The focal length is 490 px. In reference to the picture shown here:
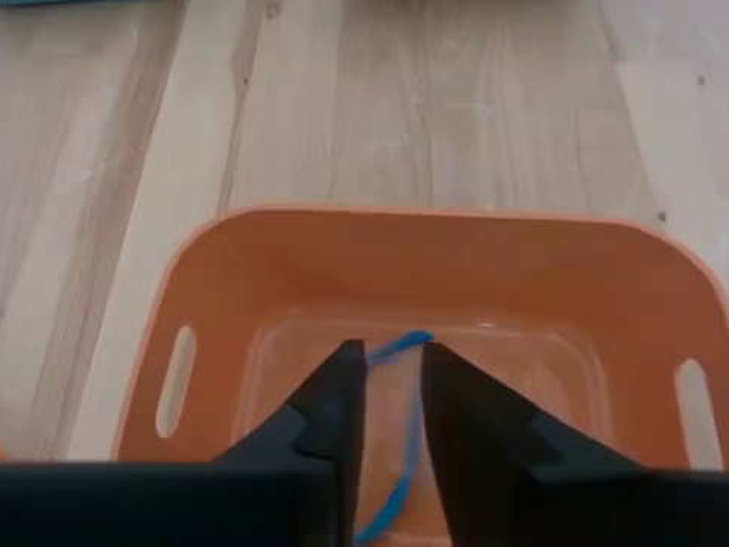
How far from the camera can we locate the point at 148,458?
13.0 cm

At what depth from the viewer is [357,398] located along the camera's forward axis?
7.6 centimetres

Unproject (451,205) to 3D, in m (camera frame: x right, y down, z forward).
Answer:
(0.038, -0.029, 0.217)

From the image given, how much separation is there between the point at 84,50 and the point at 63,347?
0.606 feet

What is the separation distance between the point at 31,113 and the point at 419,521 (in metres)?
0.280

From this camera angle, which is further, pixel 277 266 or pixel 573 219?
pixel 277 266

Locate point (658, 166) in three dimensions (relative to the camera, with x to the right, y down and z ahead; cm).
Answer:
(12.9, -4.7, 21.9)

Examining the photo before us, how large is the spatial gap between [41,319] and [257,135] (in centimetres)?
12.8

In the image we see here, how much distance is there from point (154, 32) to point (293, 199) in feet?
0.502

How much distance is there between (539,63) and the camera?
252 millimetres

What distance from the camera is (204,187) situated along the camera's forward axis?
23.0 cm

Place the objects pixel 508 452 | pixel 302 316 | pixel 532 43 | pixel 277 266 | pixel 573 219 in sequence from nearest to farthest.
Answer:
pixel 508 452 → pixel 573 219 → pixel 277 266 → pixel 302 316 → pixel 532 43

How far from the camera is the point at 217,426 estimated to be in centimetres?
16.5

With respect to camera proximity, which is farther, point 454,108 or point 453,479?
point 454,108

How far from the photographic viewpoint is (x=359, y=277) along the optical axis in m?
0.176

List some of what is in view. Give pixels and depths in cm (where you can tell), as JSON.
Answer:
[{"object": "orange basket", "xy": [441, 266], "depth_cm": 16.6}, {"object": "blue rubber band", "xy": [386, 441]}]

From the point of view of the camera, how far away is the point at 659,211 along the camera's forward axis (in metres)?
0.209

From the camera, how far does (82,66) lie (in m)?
0.275
